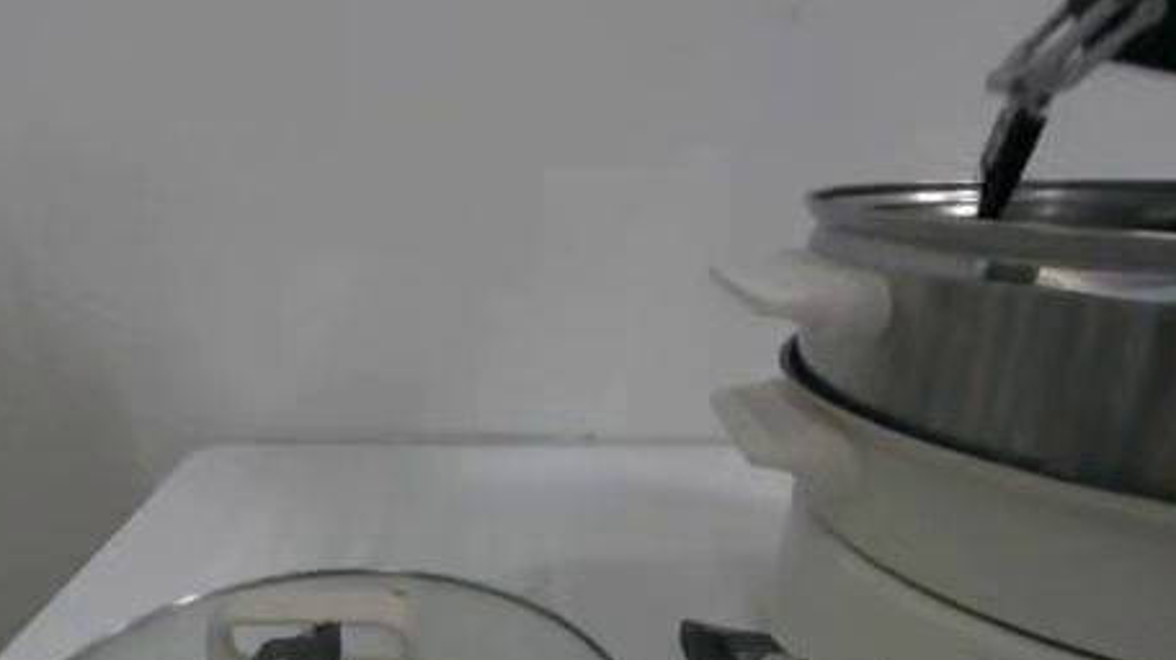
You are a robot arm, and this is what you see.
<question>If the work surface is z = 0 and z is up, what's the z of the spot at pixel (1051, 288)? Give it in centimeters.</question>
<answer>20.6 cm</answer>
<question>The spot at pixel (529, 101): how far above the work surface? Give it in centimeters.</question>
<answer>26.4 cm</answer>
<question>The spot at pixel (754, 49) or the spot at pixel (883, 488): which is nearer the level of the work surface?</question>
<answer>the spot at pixel (883, 488)</answer>
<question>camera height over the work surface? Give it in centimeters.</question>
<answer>25.2 cm</answer>
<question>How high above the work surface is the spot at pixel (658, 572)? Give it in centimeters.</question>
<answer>0.0 cm</answer>
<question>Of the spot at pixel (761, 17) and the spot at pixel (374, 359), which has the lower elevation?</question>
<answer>the spot at pixel (374, 359)</answer>
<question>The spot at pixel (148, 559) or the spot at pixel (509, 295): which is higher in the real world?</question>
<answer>the spot at pixel (509, 295)</answer>
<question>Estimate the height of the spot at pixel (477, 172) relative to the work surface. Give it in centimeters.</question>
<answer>21.5 cm</answer>
